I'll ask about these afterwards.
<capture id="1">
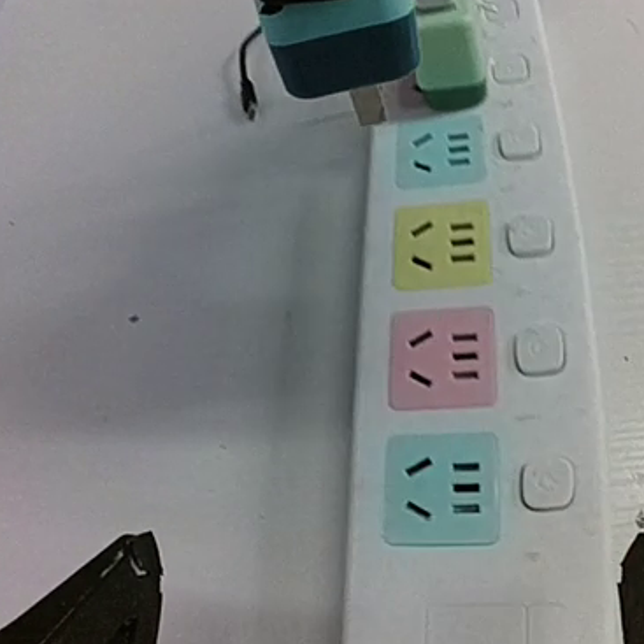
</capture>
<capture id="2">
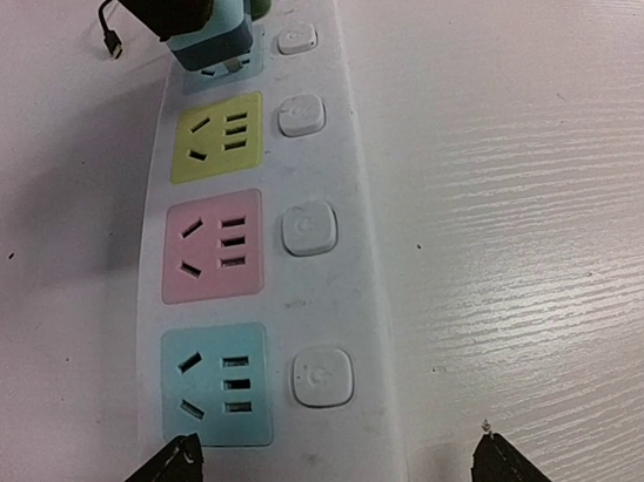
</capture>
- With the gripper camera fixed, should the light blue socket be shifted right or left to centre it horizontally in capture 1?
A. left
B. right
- A
